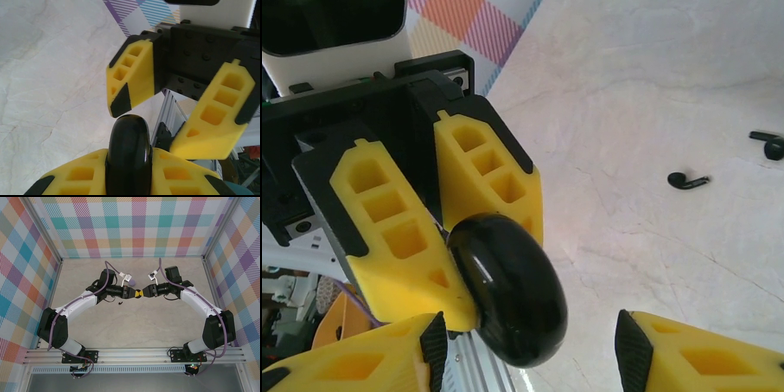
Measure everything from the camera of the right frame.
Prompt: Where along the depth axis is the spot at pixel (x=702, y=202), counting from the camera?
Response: It's about 28.2cm away.

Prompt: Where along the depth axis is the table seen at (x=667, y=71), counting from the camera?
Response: It's about 35.1cm away.

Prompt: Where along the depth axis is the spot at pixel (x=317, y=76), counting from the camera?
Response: It's about 12.3cm away.

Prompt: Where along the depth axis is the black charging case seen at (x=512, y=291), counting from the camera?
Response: It's about 8.6cm away.

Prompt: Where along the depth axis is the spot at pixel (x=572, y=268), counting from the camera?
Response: It's about 36.8cm away.

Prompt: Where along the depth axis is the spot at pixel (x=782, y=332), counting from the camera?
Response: It's about 21.5cm away.

